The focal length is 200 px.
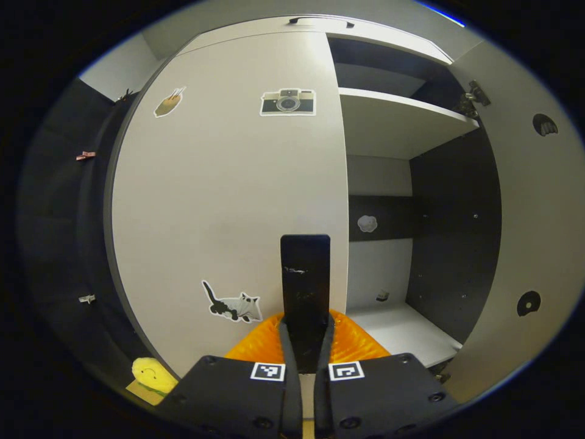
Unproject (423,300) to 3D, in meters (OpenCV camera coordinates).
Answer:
(0.309, 0.219, 0.349)

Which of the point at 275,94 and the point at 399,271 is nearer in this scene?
the point at 275,94

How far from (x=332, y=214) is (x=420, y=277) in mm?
398

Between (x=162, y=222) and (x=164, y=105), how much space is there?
6.10 inches

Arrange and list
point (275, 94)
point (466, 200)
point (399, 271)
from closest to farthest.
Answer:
point (275, 94), point (466, 200), point (399, 271)

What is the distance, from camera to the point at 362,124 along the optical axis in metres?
0.26

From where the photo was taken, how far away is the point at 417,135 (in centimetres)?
26.3

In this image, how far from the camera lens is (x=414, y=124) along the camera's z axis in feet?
0.75

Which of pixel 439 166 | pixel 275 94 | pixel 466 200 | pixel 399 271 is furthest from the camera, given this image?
pixel 399 271

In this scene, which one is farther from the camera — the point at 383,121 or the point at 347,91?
the point at 383,121

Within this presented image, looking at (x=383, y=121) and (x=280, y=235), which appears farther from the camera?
(x=383, y=121)

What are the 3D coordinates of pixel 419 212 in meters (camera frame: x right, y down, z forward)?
(0.305, -0.021, 0.398)

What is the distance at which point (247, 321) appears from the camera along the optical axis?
15.3cm

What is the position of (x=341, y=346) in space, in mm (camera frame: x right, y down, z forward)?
(25, 77, 82)

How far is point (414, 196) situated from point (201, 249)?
0.47 metres

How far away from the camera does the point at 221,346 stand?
15.6cm

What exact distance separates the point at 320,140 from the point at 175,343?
29.5 centimetres

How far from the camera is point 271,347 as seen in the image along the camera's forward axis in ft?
0.28

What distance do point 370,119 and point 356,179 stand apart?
0.712 ft

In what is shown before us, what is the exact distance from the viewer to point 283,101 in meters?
0.15

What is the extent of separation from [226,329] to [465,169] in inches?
16.51

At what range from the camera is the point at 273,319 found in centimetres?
12.3

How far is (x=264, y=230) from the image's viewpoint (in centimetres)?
15.1
